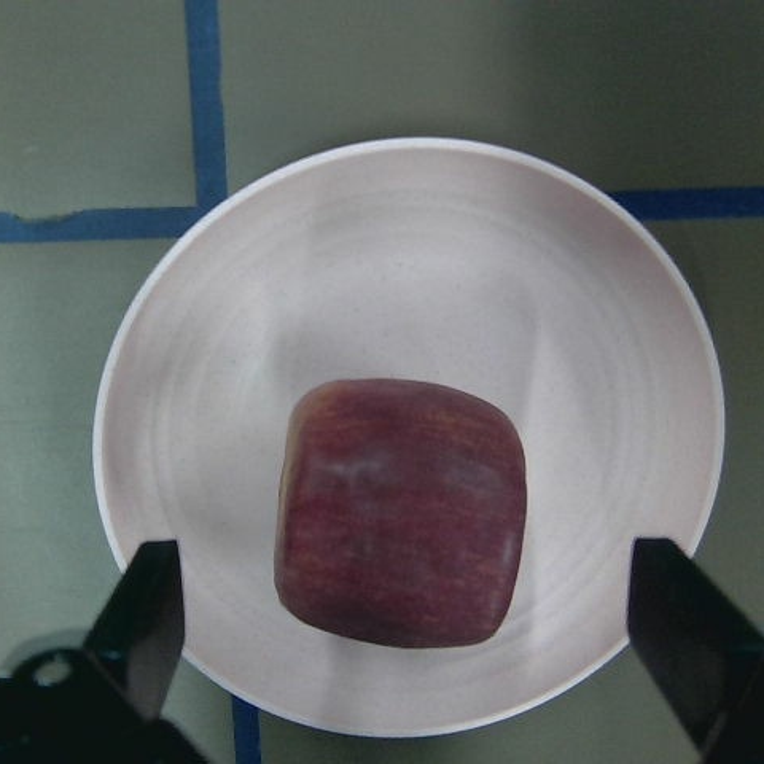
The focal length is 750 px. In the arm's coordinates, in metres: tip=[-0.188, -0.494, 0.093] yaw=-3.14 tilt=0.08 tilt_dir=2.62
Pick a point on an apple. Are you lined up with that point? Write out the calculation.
Apple: at (403, 508)
Going straight down, the gripper lands at: (393, 516)
Error right in the image ≈ 0.003 m
Error up in the image ≈ 0.001 m
Image right, in the arm's axes = (cos(yaw), sin(yaw)) = (cos(-3.14), sin(-3.14)) = (-1.000, -0.002)
Image up, in the arm's axes = (-sin(yaw), cos(yaw)) = (0.002, -1.000)
Move = error right × image right + error up × image up = 0.003 × (-1.000, -0.002) + 0.001 × (0.002, -1.000) = (-0.003, -0.001) m
Target = tip + move = (-0.188, -0.494) + (-0.003, -0.001) = (-0.191, -0.495) m
Length of the move = √((-0.003)² + (-0.001)²) = 0.003 m
Lined up (within 0.02 m)? 0.003 < 0.02, so yes
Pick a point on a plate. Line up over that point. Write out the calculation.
Plate: at (459, 263)
Going straight down, the gripper lands at: (393, 516)
Error right in the image ≈ 0.029 m
Error up in the image ≈ 0.053 m
Image right, in the arm's axes = (cos(yaw), sin(yaw)) = (cos(-3.14), sin(-3.14)) = (-1.000, -0.002)
Image up, in the arm's axes = (-sin(yaw), cos(yaw)) = (0.002, -1.000)
Move = error right × image right + error up × image up = 0.029 × (-1.000, -0.002) + 0.053 × (0.002, -1.000) = (-0.029, -0.053) m
Target = tip + move = (-0.188, -0.494) + (-0.029, -0.053) = (-0.217, -0.547) m
Length of the move = √((-0.029)² + (-0.053)²) = 0.060 m
Lined up before the move (within 0.02 m)? 0.060 ≥ 0.02, so no
